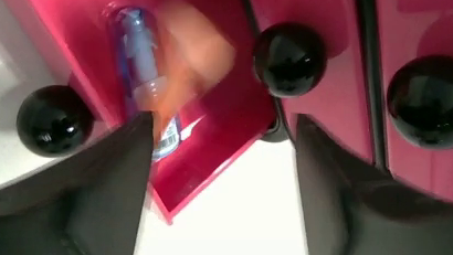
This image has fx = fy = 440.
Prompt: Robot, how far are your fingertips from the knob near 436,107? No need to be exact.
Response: 3 in

